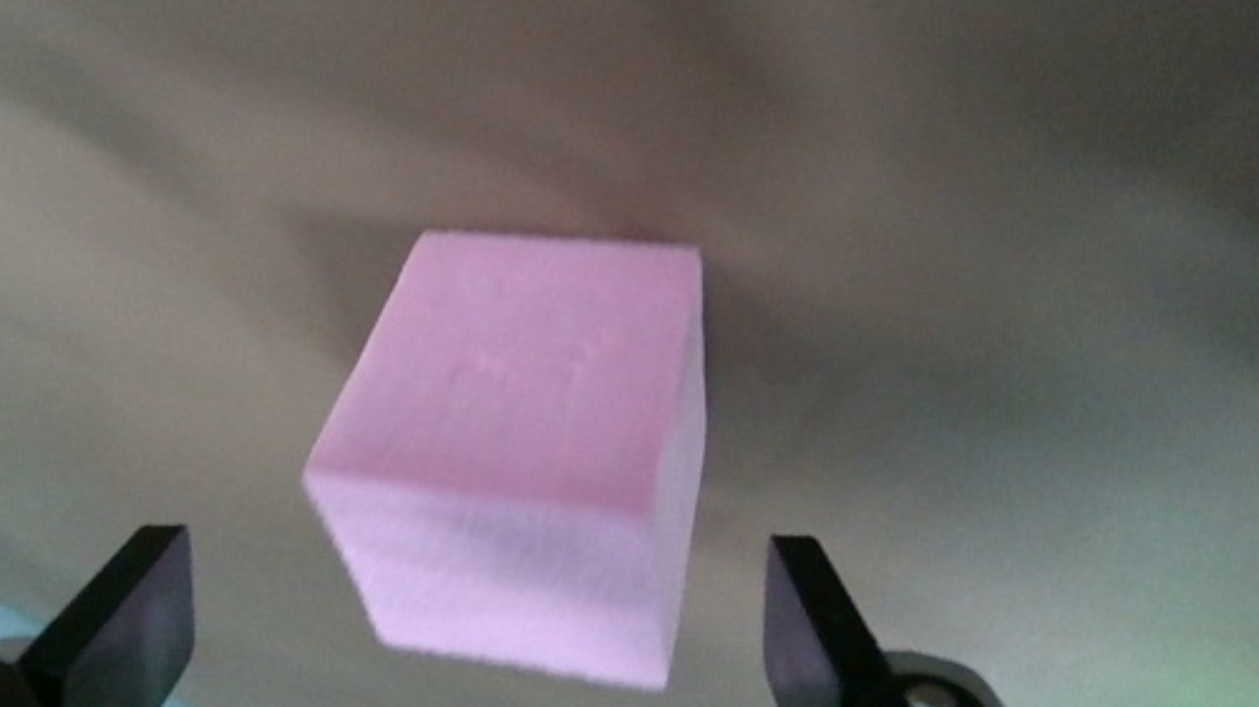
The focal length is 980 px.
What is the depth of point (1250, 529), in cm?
19.2
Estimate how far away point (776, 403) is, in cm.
19.9
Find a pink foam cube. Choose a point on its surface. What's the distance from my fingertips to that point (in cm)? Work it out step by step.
Where the fingertips would meet: at (480, 581), depth ≈ 16.4 cm
Pink foam cube: at (519, 456), depth ≈ 13.7 cm
Forward = object depth − fingertip depth = 13.7 − 16.4 = -2.7 cm
Right of the fingertips ≈ 0.7 cm
Down from the fingertips ≈ -2.8 cm
Distance = √(forward² + right² + down²) = √((-2.7)² + 0.7² + (-2.8)²) = 4.0 cm
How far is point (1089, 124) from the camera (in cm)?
14.1
